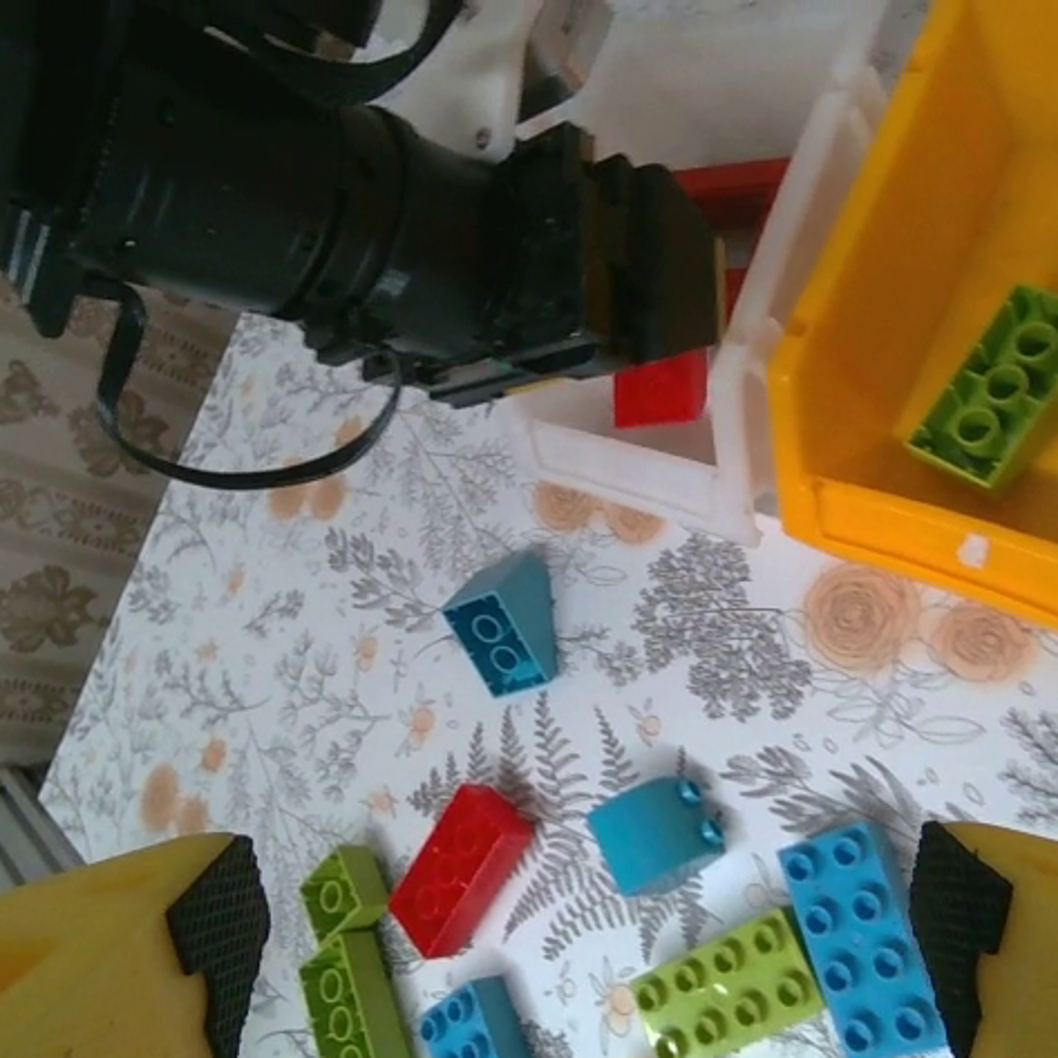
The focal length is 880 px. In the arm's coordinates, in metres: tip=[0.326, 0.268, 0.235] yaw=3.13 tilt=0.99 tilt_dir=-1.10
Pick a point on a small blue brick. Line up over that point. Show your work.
Small blue brick: pixel (656, 833)
Going straight down, the gripper lands at: (1007, 878)
Error right in the image ≈ -0.105 m
Error up in the image ≈ 0.018 m
Image right, in the arm's axes = (cos(yaw), sin(yaw)) = (cos(3.13), sin(3.13)) = (-1.000, 0.012)
Image up, in the arm's axes = (-sin(yaw), cos(yaw)) = (-0.012, -1.000)
Move = error right × image right + error up × image up = -0.105 × (-1.000, 0.012) + 0.018 × (-0.012, -1.000) = (0.105, -0.019) m
Goal = tip + move = (0.326, 0.268) + (0.105, -0.019) = (0.431, 0.249) m
Distance to move = √(0.105² + (-0.019)²) = 0.107 m
Lined up before moving (within 0.02 m)? 0.107 ≥ 0.02, so no
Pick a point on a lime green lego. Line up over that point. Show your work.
Lime green lego: pixel (1034, 359)
Going straight down, the gripper lands at: (1007, 878)
Error right in the image ≈ 0.042 m
Error up in the image ≈ 0.150 m
Image right, in the arm's axes = (cos(yaw), sin(yaw)) = (cos(3.13), sin(3.13)) = (-1.000, 0.012)
Image up, in the arm's axes = (-sin(yaw), cos(yaw)) = (-0.012, -1.000)
Move = error right × image right + error up × image up = 0.042 × (-1.000, 0.012) + 0.150 × (-0.012, -1.000) = (-0.044, -0.149) m
Goal = tip + move = (0.326, 0.268) + (-0.044, -0.149) = (0.282, 0.119) m
Distance to move = √((-0.044)² + (-0.149)²) = 0.155 m
Lined up before moving (within 0.02 m)? 0.155 ≥ 0.02, so no
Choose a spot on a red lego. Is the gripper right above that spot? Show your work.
Red lego: pixel (444, 895)
Going straight down, the gripper lands at: (1007, 878)
Error right in the image ≈ -0.211 m
Error up in the image ≈ 0.000 m
Image right, in the arm's axes = (cos(yaw), sin(yaw)) = (cos(3.13), sin(3.13)) = (-1.000, 0.012)
Image up, in the arm's axes = (-sin(yaw), cos(yaw)) = (-0.012, -1.000)
Move = error right × image right + error up × image up = -0.211 × (-1.000, 0.012) + 0.000 × (-0.012, -1.000) = (0.211, -0.003) m
Goal = tip + move = (0.326, 0.268) + (0.211, -0.003) = (0.537, 0.265) m
Distance to move = √(0.211² + (-0.003)²) = 0.211 m
Lined up (within 0.02 m)? 0.211 ≥ 0.02, so no
